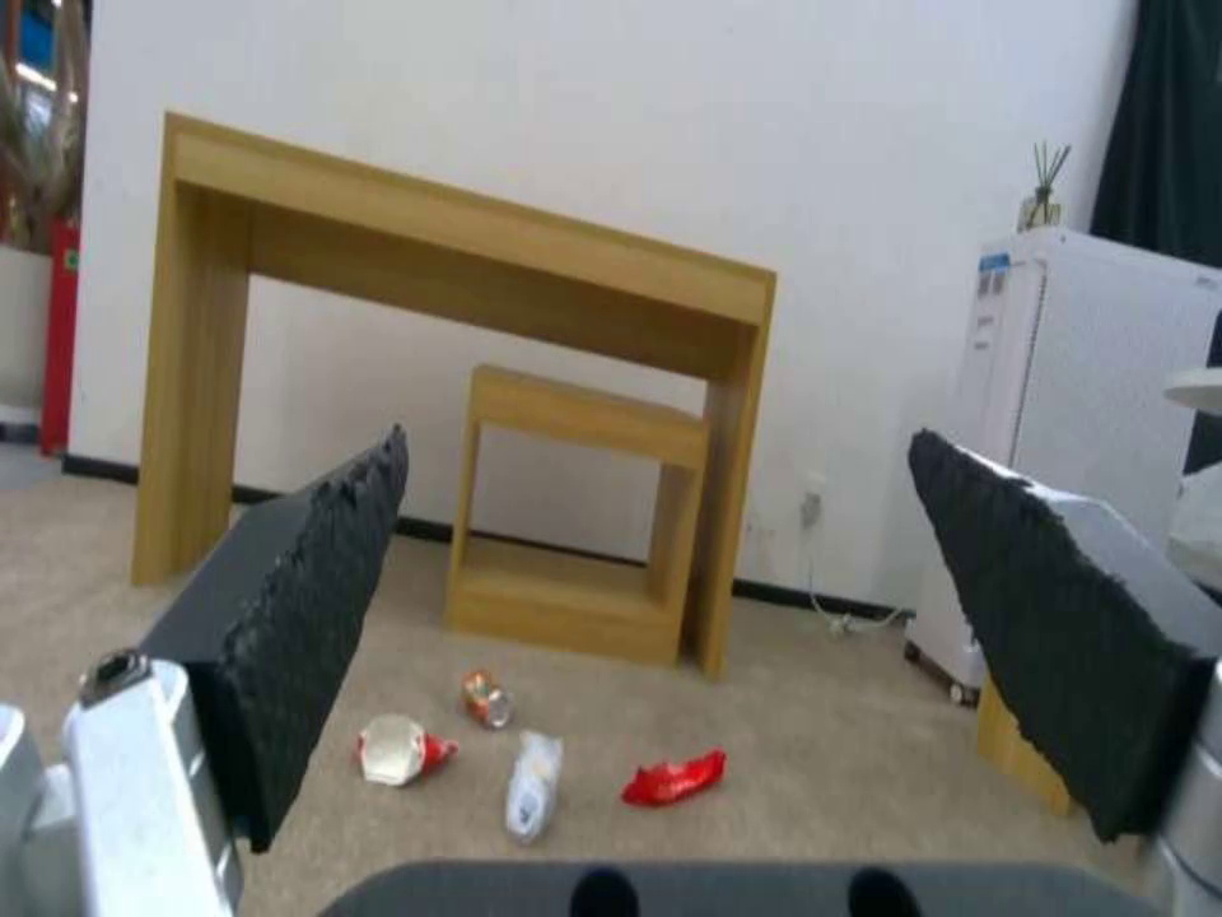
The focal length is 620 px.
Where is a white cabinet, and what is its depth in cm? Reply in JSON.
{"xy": [1069, 420], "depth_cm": 163.2}
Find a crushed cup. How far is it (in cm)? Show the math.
Position in the image: (397, 750)
Opposite edges: (361, 733), (428, 771)
Size in pixels = √((428 − 361)² + (771 − 733)²) = 77 px
Physical size ≈ 11.6 cm
Depth = focal length × physical size ÷ size in pixels = 620 × 11.6 ÷ 77 = 93.4 cm
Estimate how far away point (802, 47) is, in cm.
202.6
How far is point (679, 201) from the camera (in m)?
2.026
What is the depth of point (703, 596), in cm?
158.9
